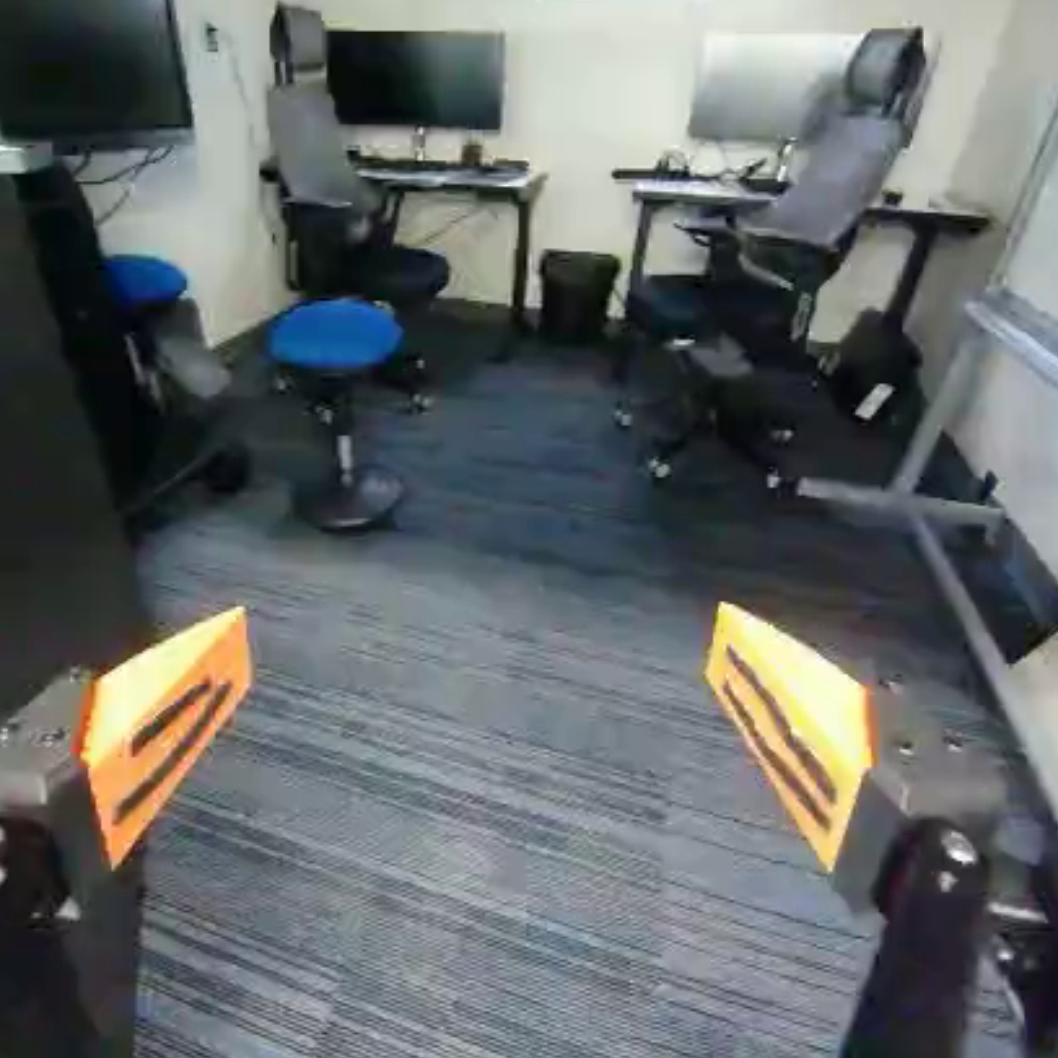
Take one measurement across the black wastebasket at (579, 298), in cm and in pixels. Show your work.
Physical size ≈ 41.8 cm
Endpoints: (579, 252), (579, 343)
Apparent size = 343 - 252 = 91 px
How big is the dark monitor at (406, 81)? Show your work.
Physical size ≈ 78.6 cm
Endpoints: (330, 81), (504, 81)
Apparent size = 504 - 330 = 174 px
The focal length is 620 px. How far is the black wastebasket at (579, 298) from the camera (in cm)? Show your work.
Distance = focal length * physical size / apparent size = 620 * 41.8 / 91 = 284.8 cm
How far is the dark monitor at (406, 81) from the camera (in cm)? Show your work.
Distance = focal length * physical size / apparent size = 620 * 78.6 / 174 = 280.1 cm
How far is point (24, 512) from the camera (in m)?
0.78
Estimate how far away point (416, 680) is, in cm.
130.2
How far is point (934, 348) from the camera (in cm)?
238.9
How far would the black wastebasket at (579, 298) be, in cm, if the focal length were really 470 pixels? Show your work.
Distance = focal length * physical size / apparent size = 470 * 41.8 / 91 = 215.9 cm
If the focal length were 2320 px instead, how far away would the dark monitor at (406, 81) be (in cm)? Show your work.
Distance = focal length * physical size / apparent size = 2320 * 78.6 / 174 = 1048.0 cm
